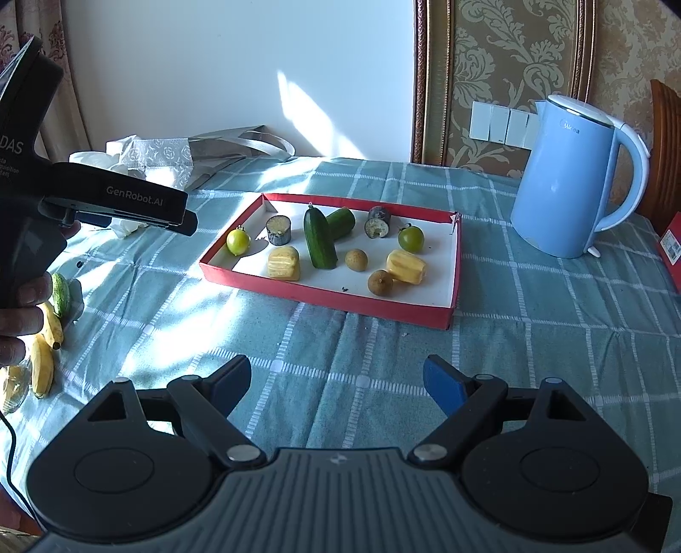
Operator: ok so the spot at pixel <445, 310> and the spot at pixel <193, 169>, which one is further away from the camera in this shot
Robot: the spot at pixel <193, 169>
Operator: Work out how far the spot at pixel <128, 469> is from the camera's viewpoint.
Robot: about 0.043 m
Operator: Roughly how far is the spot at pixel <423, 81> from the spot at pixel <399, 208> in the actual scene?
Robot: about 0.341 m
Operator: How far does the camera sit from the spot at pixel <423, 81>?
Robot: about 0.554 m
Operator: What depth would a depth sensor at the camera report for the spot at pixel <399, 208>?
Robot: about 0.453 m
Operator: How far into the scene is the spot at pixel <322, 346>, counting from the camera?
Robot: about 0.326 m
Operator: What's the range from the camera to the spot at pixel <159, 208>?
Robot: about 0.153 m
